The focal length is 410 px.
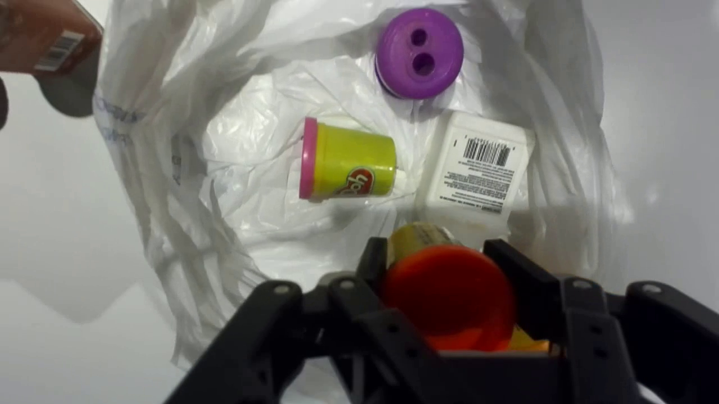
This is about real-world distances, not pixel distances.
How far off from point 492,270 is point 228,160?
0.201 metres

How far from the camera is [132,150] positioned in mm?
209

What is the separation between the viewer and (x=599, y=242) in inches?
9.39

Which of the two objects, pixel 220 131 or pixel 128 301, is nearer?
pixel 220 131

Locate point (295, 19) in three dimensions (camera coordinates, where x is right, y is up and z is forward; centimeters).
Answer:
(-3.8, 10.7, 23.7)

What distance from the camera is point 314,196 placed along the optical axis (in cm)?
25.3

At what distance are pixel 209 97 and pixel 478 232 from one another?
0.193 meters

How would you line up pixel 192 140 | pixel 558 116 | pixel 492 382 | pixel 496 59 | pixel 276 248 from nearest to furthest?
1. pixel 492 382
2. pixel 558 116
3. pixel 496 59
4. pixel 192 140
5. pixel 276 248

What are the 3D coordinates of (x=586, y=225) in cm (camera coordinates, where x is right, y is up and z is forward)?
(13.0, -1.2, 23.8)

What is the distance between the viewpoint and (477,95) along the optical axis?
266mm

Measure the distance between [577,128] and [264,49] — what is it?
178 millimetres

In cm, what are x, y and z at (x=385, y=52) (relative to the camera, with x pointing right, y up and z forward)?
(1.3, 7.9, 21.3)

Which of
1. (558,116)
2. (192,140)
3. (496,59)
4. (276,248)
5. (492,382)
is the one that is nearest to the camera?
(492,382)

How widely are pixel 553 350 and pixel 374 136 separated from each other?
181mm

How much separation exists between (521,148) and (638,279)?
6.24 inches

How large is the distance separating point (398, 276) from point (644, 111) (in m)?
0.243

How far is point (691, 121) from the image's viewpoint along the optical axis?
10.98 inches

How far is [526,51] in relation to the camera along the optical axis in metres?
0.227

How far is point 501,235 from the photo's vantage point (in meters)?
0.263

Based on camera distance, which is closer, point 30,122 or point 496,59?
point 496,59

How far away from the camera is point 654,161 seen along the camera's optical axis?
0.940 feet

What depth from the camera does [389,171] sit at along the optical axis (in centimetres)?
24.8

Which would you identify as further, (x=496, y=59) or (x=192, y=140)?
(x=192, y=140)
